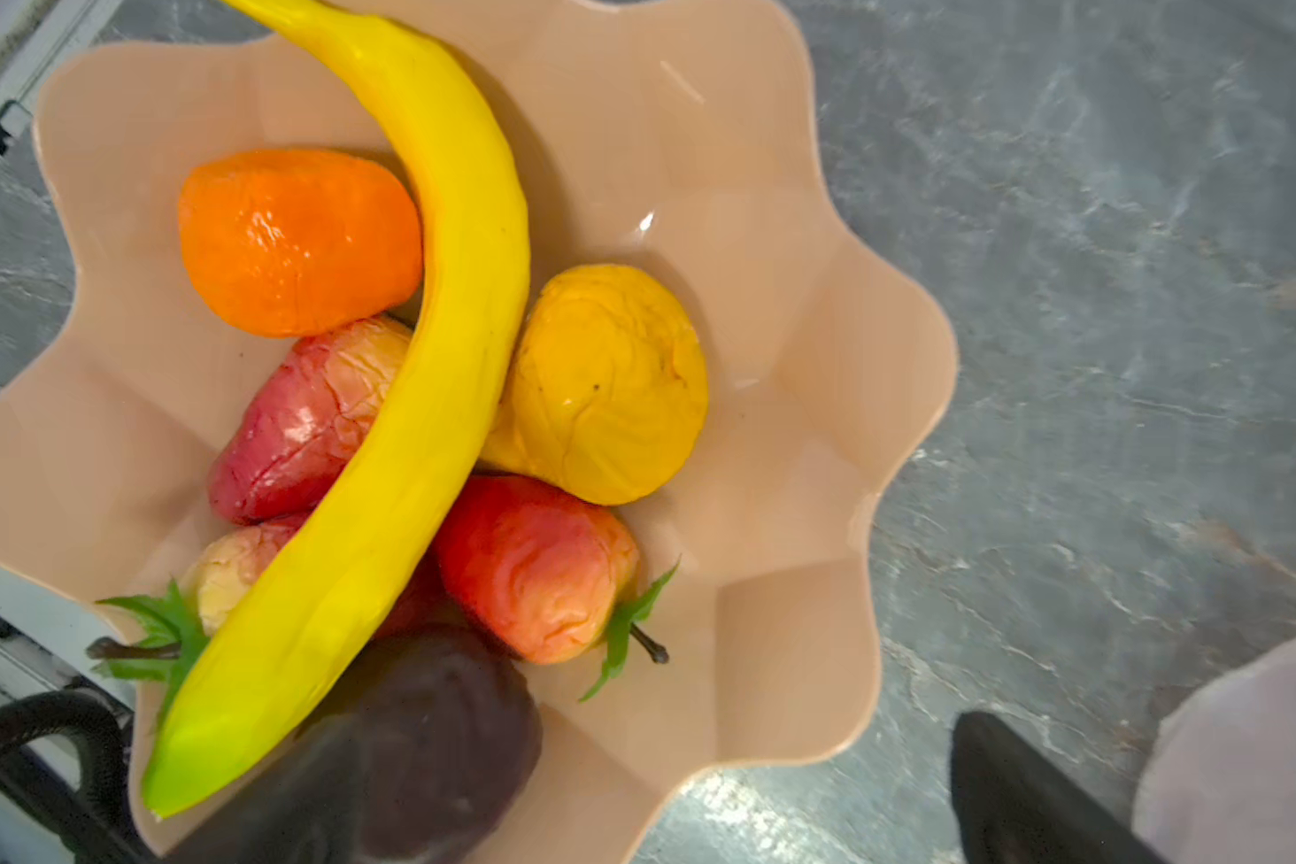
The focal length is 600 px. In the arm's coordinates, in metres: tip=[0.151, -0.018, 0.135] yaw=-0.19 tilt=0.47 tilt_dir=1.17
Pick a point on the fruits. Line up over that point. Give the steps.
Fruits: at (536, 571)
Spot straight below the gripper: (608, 610)
Gap right in the picture ≈ -0.020 m
Gap up in the picture ≈ 0.010 m
Picture right, in the arm's axes = (cos(yaw), sin(yaw)) = (cos(-0.19), sin(-0.19)) = (0.982, -0.189)
Picture up, in the arm's axes = (-sin(yaw), cos(yaw)) = (0.189, 0.982)
Move = gap right × picture right + gap up × picture up = -0.020 × (0.982, -0.189) + 0.010 × (0.189, 0.982) = (-0.018, 0.014) m
Target = tip + move = (0.151, -0.018) + (-0.018, 0.014) = (0.133, -0.004) m
Length of the move = √((-0.018)² + 0.014²) = 0.023 m
Lined up to begin with (within 0.02 m)? 0.023 ≥ 0.02, so no
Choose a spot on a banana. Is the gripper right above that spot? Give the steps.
Banana: at (427, 332)
Spot straight below the gripper: (608, 610)
Gap right in the picture ≈ -0.047 m
Gap up in the picture ≈ 0.069 m
Picture right, in the arm's axes = (cos(yaw), sin(yaw)) = (cos(-0.19), sin(-0.19)) = (0.982, -0.189)
Picture up, in the arm's axes = (-sin(yaw), cos(yaw)) = (0.189, 0.982)
Move = gap right × picture right + gap up × picture up = -0.047 × (0.982, -0.189) + 0.069 × (0.189, 0.982) = (-0.033, 0.077) m
Target = tip + move = (0.151, -0.018) + (-0.033, 0.077) = (0.118, 0.059) m
Length of the move = √((-0.033)² + 0.077²) = 0.084 m
Lined up (within 0.02 m)? 0.084 ≥ 0.02, so no
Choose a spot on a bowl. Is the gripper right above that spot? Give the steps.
Bowl: at (794, 443)
Spot straight below the gripper: (608, 610)
Gap right in the picture ≈ 0.063 m
Gap up in the picture ≈ 0.041 m
Picture right, in the arm's axes = (cos(yaw), sin(yaw)) = (cos(-0.19), sin(-0.19)) = (0.982, -0.189)
Picture up, in the arm's axes = (-sin(yaw), cos(yaw)) = (0.189, 0.982)
Move = gap right × picture right + gap up × picture up = 0.063 × (0.982, -0.189) + 0.041 × (0.189, 0.982) = (0.070, 0.028) m
Target = tip + move = (0.151, -0.018) + (0.070, 0.028) = (0.221, 0.010) m
Length of the move = √(0.070² + 0.028²) = 0.075 m
Lined up (within 0.02 m)? 0.075 ≥ 0.02, so no
